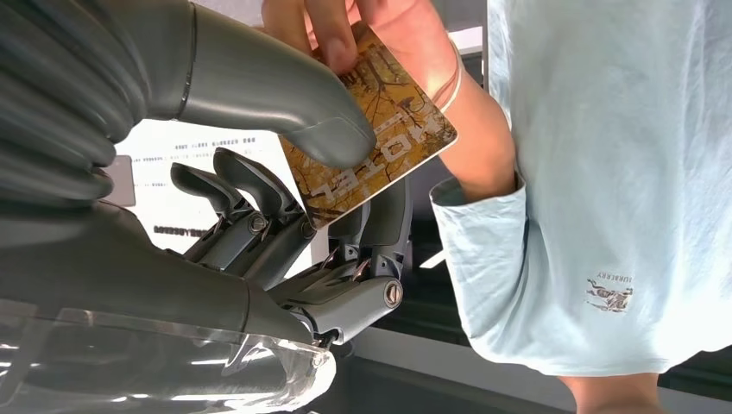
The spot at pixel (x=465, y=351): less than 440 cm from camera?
Yes
